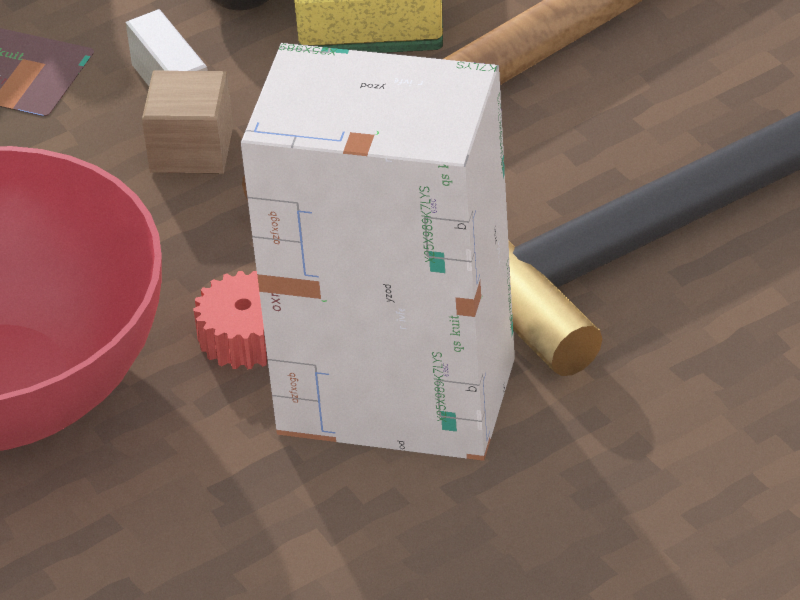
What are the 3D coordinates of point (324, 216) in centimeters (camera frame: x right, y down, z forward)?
(-3.1, -3.4, 137.4)

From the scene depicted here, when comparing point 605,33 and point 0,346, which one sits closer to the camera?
point 0,346

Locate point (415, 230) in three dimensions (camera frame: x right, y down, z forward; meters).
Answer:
(0.006, -0.028, 1.367)

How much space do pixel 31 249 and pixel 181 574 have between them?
197 millimetres

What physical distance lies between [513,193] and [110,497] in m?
0.26

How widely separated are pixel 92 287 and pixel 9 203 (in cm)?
5.5

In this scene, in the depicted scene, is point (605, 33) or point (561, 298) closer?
point (561, 298)

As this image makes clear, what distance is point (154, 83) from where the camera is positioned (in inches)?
62.83

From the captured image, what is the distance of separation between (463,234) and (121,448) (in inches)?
8.04

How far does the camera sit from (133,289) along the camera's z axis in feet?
4.92

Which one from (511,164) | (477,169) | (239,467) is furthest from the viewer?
(511,164)

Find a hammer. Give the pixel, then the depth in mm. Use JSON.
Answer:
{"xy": [630, 232], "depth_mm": 1524}

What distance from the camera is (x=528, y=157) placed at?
1595 mm

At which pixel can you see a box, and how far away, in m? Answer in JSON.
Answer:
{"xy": [382, 248], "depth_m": 1.379}

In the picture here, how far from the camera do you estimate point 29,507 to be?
145.0cm

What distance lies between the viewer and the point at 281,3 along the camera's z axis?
1.69 metres

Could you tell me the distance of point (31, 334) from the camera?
1522 mm

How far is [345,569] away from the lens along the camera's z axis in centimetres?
141.3

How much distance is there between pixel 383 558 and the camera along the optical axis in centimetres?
141.6
